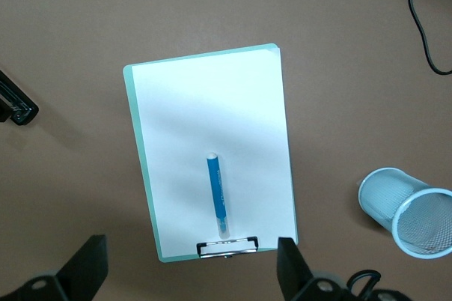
To line the gripper up with the cup at pixel (x=412, y=209), it needs to move 11.9 inches right.
The gap between the jaw tips and the blue marker at pixel (x=213, y=163) is about 10.1 inches.
Ignoring sideways offset, the cup at pixel (x=412, y=209) is ahead of the fingertips along the approach axis by 9.6 inches.
